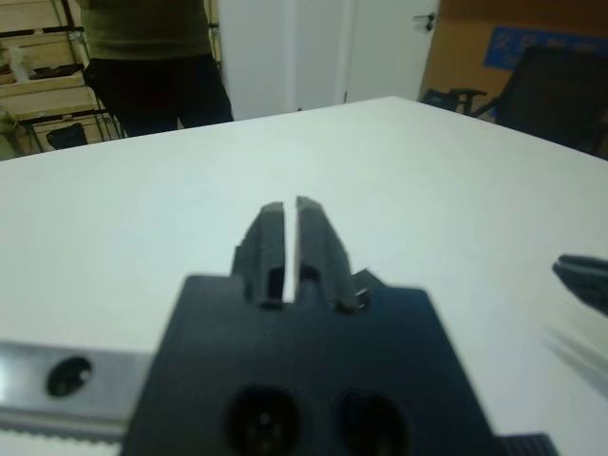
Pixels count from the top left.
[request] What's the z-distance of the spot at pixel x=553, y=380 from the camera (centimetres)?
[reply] Its depth is about 20.0 centimetres.
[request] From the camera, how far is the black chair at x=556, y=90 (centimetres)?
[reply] 122.6 centimetres from the camera.
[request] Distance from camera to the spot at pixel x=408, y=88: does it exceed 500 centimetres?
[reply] no
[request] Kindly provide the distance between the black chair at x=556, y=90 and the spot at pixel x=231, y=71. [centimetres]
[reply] Around 264.9 centimetres, point to point.
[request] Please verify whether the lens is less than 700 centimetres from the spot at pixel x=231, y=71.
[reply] yes
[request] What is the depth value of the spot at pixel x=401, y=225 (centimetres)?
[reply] 34.3 centimetres or so.
